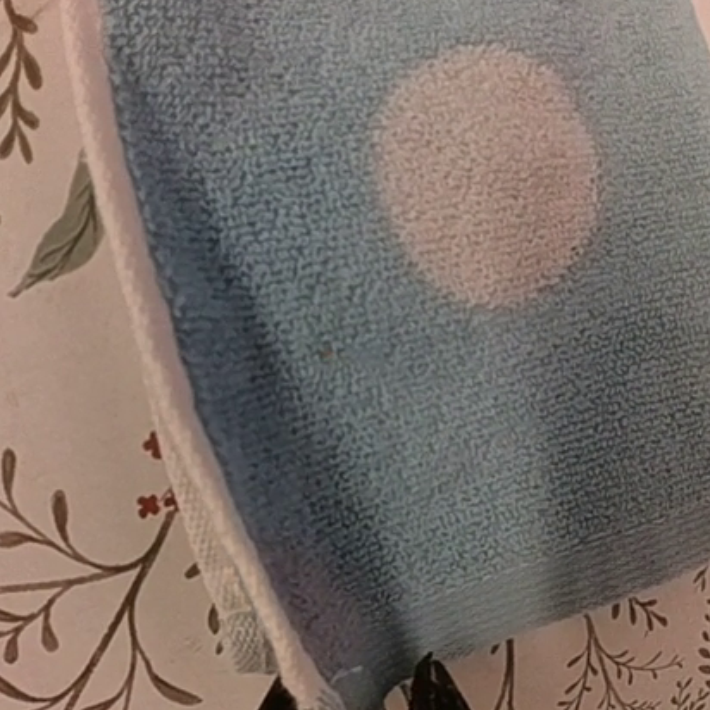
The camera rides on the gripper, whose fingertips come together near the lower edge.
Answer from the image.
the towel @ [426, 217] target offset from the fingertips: right by 10 mm; up by 72 mm; forward by 32 mm
